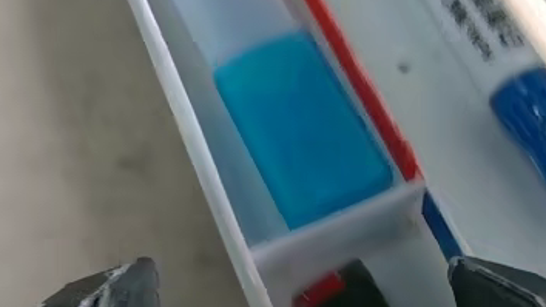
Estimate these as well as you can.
| width of the light-blue cap in scene | 24 mm |
| the light-blue cap camera range | 127 mm |
